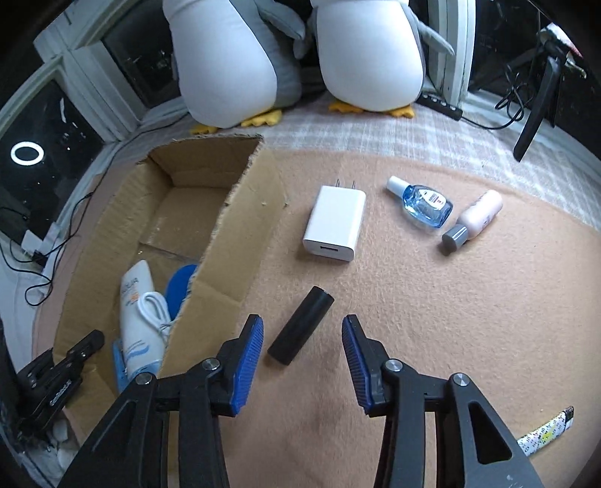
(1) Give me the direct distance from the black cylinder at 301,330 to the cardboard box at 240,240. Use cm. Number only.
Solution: 6.5
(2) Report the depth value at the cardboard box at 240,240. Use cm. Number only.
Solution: 13.5
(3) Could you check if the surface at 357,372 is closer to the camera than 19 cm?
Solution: Yes.
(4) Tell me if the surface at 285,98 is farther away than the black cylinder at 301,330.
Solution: Yes.
